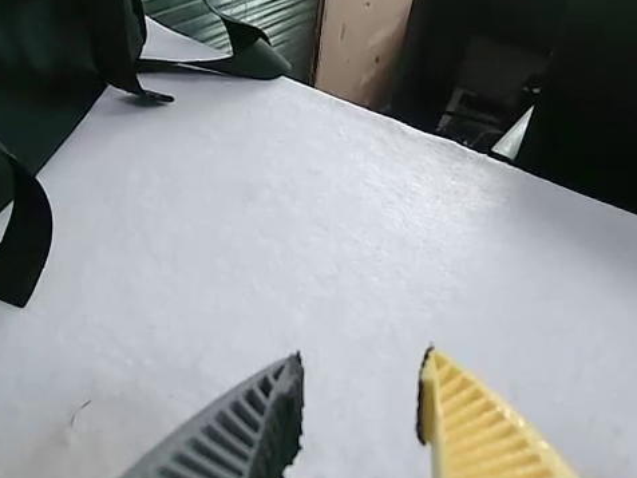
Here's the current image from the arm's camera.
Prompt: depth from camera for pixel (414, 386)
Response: Approx. 297 millimetres

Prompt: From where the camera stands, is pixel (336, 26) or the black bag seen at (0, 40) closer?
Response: The black bag seen at (0, 40)

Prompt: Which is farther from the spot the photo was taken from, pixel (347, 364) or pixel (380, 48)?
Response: Pixel (380, 48)

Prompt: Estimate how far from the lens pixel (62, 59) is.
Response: Approx. 418 millimetres

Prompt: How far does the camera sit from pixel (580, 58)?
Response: Approx. 506 millimetres

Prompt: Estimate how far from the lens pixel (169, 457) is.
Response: Approx. 92 millimetres

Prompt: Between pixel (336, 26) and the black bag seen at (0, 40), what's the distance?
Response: Approx. 737 millimetres

